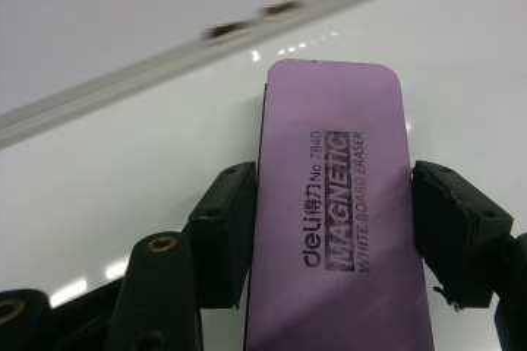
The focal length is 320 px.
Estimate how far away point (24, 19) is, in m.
0.183
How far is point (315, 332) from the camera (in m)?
0.074
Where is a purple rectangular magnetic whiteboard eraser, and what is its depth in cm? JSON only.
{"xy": [337, 297], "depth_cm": 7.8}
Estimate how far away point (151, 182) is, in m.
0.133
